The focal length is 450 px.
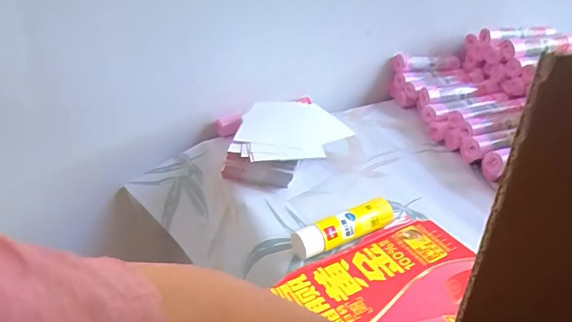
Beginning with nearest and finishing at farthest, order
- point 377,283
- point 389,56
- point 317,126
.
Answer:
point 377,283, point 317,126, point 389,56

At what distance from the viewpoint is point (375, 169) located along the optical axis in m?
0.552

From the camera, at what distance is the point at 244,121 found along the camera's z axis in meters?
0.530

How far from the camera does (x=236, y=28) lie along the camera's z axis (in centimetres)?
32.5

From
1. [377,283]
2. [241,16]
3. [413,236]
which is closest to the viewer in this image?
[241,16]

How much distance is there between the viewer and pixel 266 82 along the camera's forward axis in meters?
0.516

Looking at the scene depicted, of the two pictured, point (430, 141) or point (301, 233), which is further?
point (430, 141)

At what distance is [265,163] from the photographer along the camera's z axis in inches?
18.75

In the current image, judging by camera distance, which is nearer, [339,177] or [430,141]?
[339,177]

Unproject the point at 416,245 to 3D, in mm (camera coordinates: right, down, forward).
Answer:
(126, 82, 432)

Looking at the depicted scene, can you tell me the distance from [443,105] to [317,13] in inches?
10.67

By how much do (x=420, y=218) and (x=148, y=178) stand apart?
342 mm

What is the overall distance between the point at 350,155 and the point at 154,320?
0.400m

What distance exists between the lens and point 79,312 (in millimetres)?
174

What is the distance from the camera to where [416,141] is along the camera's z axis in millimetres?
595

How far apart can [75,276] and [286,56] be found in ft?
1.095

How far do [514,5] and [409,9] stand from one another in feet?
0.754

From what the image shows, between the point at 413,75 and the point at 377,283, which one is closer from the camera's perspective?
the point at 377,283

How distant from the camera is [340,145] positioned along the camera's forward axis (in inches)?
20.88

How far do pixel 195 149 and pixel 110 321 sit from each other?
41.4 centimetres

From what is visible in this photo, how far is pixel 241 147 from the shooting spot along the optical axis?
1.586 ft

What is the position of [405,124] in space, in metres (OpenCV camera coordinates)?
(0.172, -0.053, 0.644)

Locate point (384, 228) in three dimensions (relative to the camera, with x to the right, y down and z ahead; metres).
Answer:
(0.098, 0.067, 0.444)
